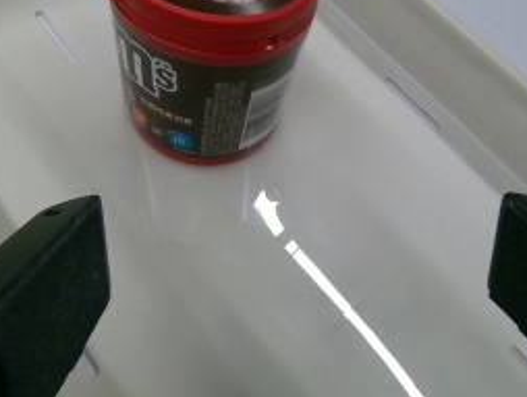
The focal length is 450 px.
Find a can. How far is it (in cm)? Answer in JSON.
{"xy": [208, 48], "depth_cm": 12.4}
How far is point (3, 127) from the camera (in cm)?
17.4
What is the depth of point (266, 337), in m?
0.155
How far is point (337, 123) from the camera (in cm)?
20.5
